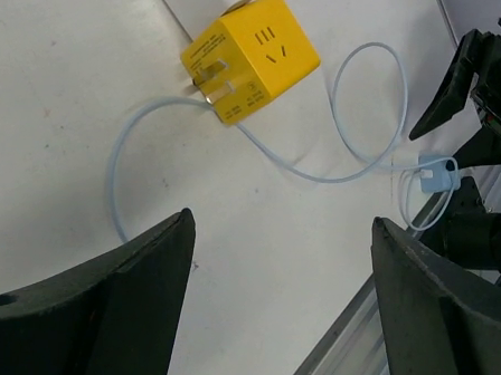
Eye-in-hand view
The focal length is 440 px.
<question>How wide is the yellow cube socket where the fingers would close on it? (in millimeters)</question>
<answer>about 57 mm</answer>
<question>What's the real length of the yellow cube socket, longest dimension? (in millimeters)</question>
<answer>about 80 mm</answer>
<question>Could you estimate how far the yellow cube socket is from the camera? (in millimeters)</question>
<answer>about 270 mm</answer>
